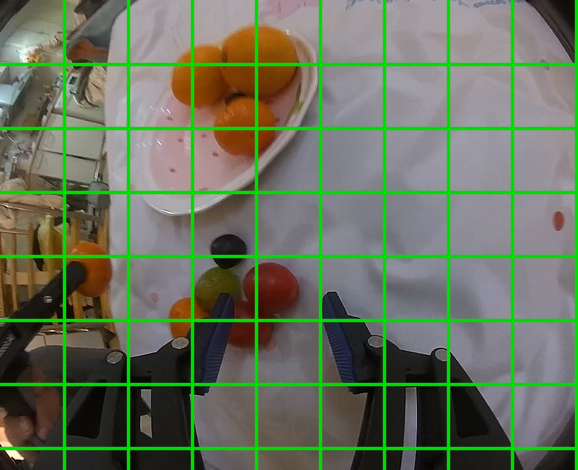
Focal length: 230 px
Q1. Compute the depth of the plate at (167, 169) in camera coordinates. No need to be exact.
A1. ~8 inches

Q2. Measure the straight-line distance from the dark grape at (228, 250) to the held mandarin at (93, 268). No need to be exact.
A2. ~4 inches

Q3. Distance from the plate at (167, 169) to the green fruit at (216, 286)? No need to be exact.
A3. ~5 inches

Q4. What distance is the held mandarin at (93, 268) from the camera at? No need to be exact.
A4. ~5 inches

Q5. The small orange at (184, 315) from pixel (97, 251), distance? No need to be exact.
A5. ~3 inches

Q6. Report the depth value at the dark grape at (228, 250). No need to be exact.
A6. ~6 inches

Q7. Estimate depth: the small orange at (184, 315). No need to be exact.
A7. ~6 inches

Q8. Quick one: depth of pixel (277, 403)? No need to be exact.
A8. ~5 inches

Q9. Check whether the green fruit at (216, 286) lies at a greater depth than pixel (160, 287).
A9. No

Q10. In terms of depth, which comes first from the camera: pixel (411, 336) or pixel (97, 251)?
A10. Pixel (411, 336)

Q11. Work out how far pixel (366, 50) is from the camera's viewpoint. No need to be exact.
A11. ~5 inches

